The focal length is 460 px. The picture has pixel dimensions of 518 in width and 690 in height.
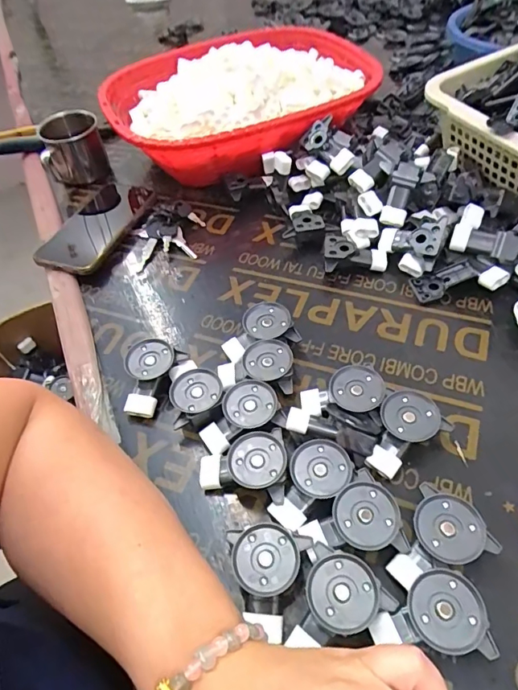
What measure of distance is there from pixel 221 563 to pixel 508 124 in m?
0.46

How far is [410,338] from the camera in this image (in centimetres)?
43.0

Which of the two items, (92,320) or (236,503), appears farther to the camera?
(92,320)

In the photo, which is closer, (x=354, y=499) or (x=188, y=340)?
(x=354, y=499)

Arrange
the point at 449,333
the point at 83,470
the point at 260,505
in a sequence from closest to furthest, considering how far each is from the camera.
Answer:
the point at 83,470 < the point at 260,505 < the point at 449,333

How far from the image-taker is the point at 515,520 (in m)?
0.33

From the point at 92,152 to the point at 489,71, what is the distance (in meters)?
0.50

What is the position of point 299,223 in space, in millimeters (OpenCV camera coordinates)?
(45, -135, 509)

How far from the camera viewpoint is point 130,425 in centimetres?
39.5

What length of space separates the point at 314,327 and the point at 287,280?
7.1 cm

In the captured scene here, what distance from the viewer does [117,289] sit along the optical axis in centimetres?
50.1

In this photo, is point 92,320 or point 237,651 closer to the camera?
point 237,651

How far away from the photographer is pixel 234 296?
1.573ft

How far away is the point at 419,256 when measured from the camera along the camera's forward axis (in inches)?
18.29

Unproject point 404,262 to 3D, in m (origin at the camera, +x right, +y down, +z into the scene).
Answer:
(0.152, -0.086, 0.477)

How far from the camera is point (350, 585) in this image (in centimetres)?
28.5

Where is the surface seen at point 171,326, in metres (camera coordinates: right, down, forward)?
(-0.088, -0.018, 0.463)

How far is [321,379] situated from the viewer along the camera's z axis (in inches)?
16.11

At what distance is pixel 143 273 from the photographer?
513 millimetres

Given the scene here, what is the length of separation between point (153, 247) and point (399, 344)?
0.975ft

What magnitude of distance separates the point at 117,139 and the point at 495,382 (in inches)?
24.36

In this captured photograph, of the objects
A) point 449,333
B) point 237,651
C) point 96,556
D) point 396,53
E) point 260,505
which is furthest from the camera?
point 396,53

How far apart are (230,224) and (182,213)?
0.06m
